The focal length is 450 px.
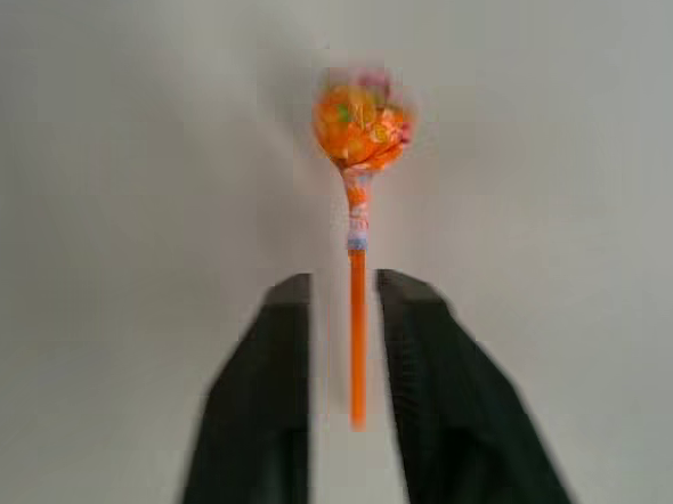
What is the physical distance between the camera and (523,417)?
66 millimetres

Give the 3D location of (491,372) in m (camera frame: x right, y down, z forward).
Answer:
(0.023, 0.018, 0.069)

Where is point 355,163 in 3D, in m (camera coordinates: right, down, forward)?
(0.005, -0.023, 0.119)

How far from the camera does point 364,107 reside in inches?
3.93

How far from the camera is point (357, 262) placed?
117 mm

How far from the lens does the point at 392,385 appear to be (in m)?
0.08

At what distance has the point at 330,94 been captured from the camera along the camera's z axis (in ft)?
0.33

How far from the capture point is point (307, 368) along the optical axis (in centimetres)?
7.0

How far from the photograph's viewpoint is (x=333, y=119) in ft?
0.35

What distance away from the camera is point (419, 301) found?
3.12 inches

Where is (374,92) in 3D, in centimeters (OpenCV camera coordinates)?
(0.8, -3.5, 10.0)

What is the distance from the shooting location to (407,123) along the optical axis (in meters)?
0.11

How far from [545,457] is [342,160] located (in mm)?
80
